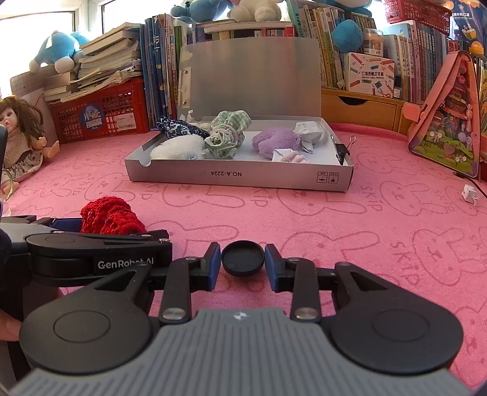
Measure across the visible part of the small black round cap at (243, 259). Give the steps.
True span ≈ 2.6 cm
Opposite edges: (243, 240), (243, 277)
Span in pixels = 277 - 240 = 37 px
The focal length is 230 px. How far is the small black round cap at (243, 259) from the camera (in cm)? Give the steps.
Depth = focal length × true span / span in pixels = 230 × 2.6 / 37 = 16.2 cm
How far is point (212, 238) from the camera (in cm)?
20.3
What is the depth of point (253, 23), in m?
0.40
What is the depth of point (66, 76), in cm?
42.9
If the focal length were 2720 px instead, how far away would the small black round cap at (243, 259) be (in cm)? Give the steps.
Depth = focal length × true span / span in pixels = 2720 × 2.6 / 37 = 191.1 cm
